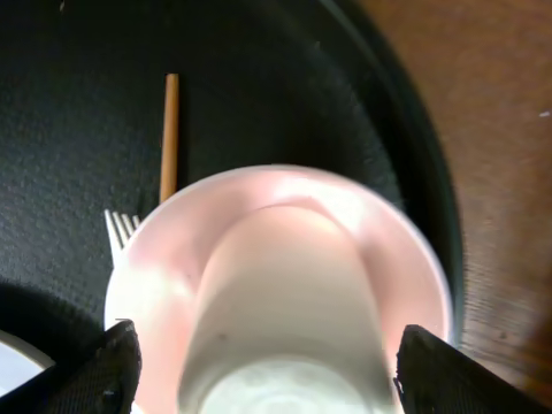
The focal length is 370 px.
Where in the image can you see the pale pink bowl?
(162,253)

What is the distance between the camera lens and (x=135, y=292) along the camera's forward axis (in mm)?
133

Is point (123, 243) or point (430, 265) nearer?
point (430, 265)

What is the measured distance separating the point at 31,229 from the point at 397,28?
18.8 cm

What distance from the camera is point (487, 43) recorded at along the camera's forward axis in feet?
0.519

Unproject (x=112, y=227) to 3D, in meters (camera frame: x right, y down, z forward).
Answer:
(-0.076, 0.009, 0.171)

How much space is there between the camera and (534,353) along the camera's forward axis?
0.614 feet

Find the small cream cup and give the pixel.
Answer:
(294, 300)

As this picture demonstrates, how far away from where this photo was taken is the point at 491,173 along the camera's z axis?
0.169 metres

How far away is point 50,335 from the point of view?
18.4 centimetres

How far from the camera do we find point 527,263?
0.178 meters

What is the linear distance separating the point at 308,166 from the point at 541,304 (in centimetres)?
13.2

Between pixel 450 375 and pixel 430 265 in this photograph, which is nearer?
pixel 450 375

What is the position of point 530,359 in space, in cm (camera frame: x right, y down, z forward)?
(12.7, 7.6, 18.8)

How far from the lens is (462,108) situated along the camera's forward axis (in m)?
0.163

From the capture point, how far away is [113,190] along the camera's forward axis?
0.168 metres

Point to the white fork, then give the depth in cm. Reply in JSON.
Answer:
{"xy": [120, 230], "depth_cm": 17.2}

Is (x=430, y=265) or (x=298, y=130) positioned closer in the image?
(x=430, y=265)

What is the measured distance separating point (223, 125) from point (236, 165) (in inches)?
0.70

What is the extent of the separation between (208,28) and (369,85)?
0.071m
